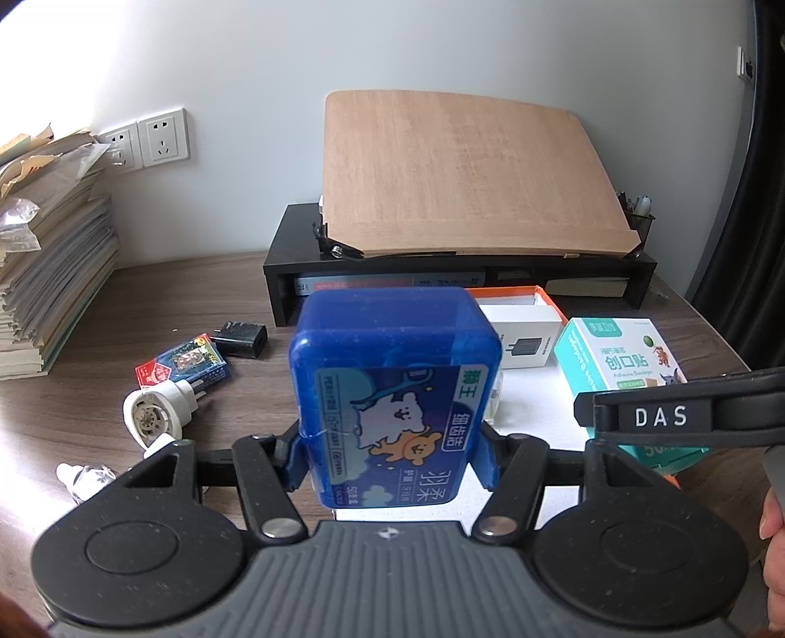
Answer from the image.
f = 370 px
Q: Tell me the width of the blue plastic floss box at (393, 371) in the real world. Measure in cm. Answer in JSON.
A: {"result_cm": 5.4}
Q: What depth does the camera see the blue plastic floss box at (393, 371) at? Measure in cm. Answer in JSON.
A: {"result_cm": 9.3}
